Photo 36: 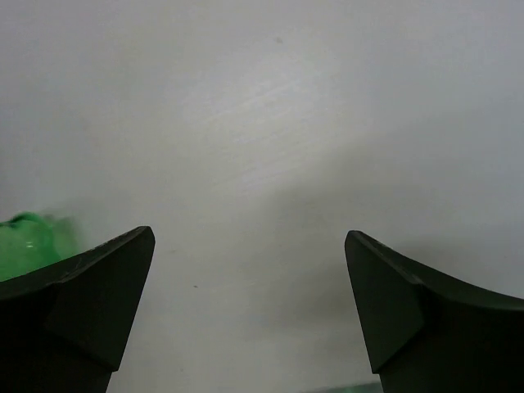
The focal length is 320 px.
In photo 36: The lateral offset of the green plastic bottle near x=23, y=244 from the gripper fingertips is 210 mm to the left.
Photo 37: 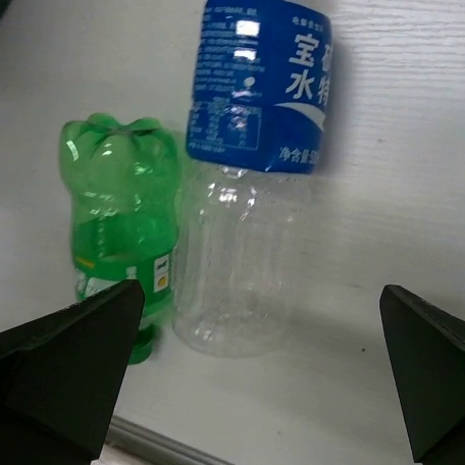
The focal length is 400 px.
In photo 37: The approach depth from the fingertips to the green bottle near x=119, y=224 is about 64 mm.
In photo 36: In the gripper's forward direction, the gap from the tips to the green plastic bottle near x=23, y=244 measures 68 mm.
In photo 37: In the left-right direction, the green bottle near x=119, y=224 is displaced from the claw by 79 mm to the left.
